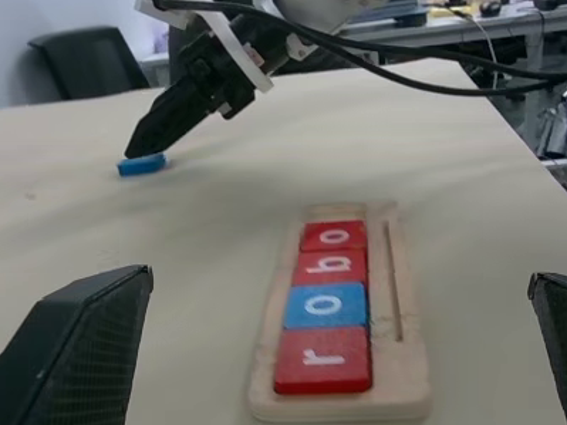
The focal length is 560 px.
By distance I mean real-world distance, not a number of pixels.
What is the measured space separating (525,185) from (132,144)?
27.8 centimetres

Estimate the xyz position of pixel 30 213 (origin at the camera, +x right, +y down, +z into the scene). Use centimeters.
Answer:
(-17.5, 0.1, 39.3)

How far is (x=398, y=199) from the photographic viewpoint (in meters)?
0.321

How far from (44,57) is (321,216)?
0.899 metres

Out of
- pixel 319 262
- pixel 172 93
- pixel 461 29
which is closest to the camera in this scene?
pixel 319 262

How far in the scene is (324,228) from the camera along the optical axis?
0.280 metres

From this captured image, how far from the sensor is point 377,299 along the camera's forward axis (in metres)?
0.217

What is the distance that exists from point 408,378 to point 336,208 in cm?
14.8

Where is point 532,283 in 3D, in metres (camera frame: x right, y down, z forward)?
(0.047, 0.013, 0.102)

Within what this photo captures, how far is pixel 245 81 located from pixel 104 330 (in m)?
0.339

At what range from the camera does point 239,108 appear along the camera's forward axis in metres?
0.416

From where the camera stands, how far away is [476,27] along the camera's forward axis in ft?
4.718

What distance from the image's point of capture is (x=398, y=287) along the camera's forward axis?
22.2 centimetres

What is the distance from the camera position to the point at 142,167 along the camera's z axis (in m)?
0.424

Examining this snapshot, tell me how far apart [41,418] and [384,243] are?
0.216 metres

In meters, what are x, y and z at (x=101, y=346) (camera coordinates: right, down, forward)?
(-0.025, 0.018, 0.077)

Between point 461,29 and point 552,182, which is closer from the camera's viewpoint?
point 552,182

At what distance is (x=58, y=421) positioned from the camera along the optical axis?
63 mm

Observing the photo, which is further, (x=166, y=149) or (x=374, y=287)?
(x=166, y=149)

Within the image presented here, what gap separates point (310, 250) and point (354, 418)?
101 millimetres

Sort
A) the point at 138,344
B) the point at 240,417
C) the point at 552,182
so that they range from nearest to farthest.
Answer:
the point at 138,344 < the point at 240,417 < the point at 552,182

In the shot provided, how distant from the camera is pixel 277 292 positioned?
23.7cm
